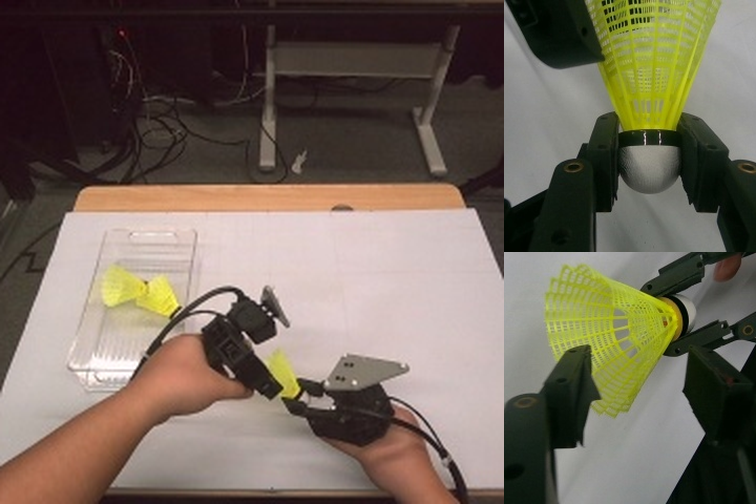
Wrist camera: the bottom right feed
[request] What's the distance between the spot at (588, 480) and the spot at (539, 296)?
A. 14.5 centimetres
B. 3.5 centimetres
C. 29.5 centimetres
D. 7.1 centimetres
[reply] A. 14.5 centimetres
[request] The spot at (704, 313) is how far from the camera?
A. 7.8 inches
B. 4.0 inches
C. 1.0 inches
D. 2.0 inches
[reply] A. 7.8 inches
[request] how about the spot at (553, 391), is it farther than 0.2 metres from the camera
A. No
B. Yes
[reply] A. No
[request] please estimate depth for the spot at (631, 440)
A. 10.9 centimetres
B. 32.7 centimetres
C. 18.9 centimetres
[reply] C. 18.9 centimetres
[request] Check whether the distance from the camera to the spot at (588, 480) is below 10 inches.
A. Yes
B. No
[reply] A. Yes
